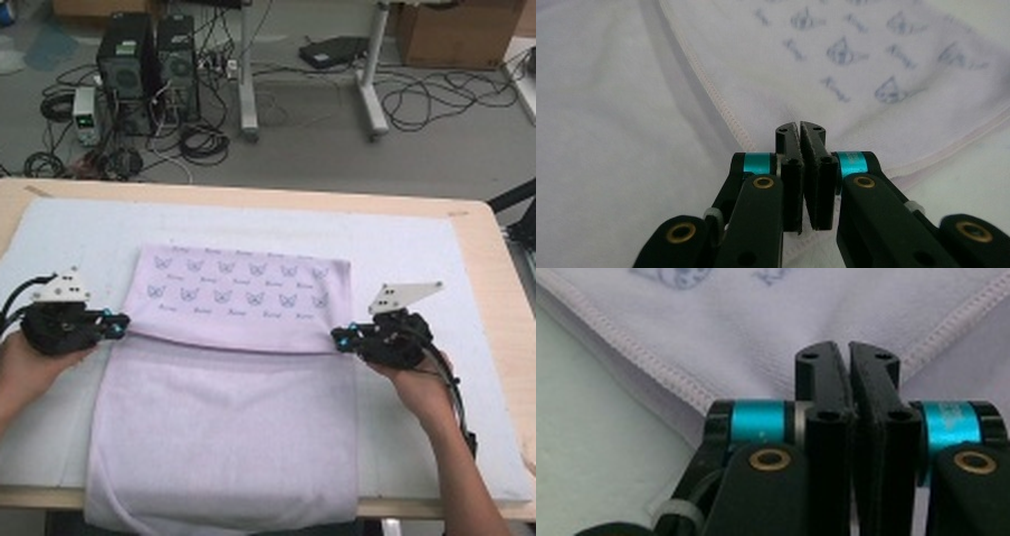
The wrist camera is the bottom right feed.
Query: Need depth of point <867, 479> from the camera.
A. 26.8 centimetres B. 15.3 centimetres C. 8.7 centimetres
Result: C. 8.7 centimetres
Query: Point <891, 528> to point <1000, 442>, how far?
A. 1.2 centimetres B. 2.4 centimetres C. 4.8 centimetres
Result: B. 2.4 centimetres
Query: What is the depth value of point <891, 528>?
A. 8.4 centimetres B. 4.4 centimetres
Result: A. 8.4 centimetres
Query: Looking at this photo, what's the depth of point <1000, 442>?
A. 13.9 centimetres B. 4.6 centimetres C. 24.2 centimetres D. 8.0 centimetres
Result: D. 8.0 centimetres
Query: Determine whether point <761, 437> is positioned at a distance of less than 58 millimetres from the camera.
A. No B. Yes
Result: A. No
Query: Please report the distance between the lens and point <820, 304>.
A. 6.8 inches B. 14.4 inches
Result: A. 6.8 inches
